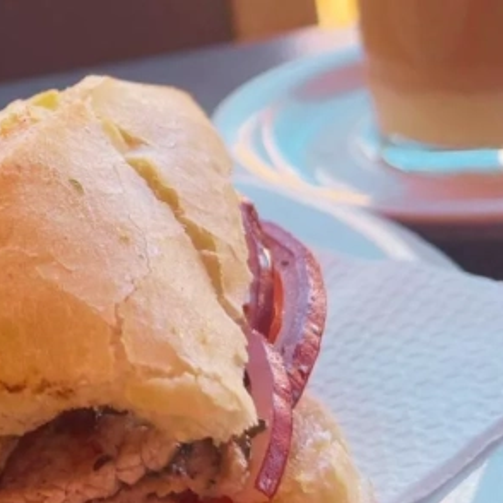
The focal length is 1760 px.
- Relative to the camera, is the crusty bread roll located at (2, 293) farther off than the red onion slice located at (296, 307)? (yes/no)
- No
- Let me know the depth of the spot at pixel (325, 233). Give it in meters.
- Close to 0.373 meters.
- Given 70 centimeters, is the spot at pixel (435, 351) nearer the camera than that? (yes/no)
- Yes
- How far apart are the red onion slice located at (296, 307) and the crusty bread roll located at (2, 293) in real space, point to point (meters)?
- It comes to 0.072 meters.
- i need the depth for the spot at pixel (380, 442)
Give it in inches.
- Depth: 11.8 inches.
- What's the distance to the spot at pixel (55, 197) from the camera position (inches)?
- It's 10.8 inches away.
